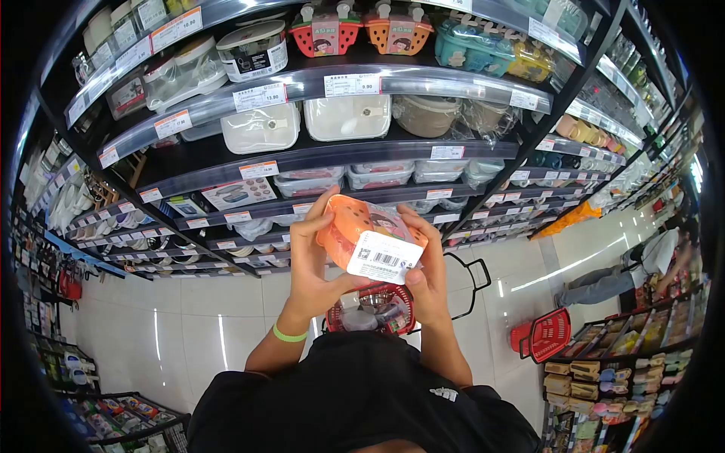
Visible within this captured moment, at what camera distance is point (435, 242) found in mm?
275

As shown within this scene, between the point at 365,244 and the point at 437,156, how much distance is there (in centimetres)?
42.0

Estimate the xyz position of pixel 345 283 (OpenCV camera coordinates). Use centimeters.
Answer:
(-2.1, 6.8, 24.4)

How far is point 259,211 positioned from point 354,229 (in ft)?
1.90

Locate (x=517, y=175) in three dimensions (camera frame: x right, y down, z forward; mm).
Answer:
(564, -163, 707)

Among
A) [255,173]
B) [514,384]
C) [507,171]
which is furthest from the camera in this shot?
[514,384]

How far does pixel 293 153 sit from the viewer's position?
0.49 meters

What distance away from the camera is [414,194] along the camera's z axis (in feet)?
2.52

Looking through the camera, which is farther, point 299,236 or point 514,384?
point 514,384

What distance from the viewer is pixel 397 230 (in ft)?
0.79

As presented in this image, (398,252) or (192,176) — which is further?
(192,176)

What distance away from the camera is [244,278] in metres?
1.41

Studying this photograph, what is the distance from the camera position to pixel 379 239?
221 mm

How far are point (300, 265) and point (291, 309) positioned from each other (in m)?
0.08

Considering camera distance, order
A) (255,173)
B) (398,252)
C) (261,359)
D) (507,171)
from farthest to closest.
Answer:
1. (507,171)
2. (255,173)
3. (261,359)
4. (398,252)

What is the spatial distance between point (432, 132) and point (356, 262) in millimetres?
426

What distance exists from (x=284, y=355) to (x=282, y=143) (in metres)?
0.43

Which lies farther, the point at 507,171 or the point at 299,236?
the point at 507,171

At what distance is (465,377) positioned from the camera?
0.33 meters

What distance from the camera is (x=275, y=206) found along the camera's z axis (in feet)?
2.34

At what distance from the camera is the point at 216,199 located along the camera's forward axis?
61.1 centimetres

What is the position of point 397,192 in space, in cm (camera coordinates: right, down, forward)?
(10.8, -9.2, 76.7)

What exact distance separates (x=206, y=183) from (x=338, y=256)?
528mm
